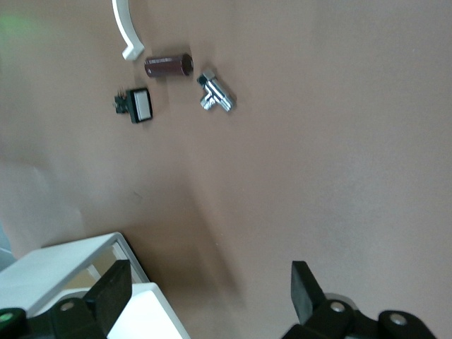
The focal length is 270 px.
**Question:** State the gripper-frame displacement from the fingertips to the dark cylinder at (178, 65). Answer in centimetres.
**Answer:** 5.6 left, 18.6 up, 21.3 forward

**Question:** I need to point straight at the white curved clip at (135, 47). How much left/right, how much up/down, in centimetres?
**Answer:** 12.0 left, 21.8 up

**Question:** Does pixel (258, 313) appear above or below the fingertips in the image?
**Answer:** below

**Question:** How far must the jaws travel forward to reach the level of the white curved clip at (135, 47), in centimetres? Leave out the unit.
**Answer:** 23.8

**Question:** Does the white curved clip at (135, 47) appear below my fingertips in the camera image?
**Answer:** no

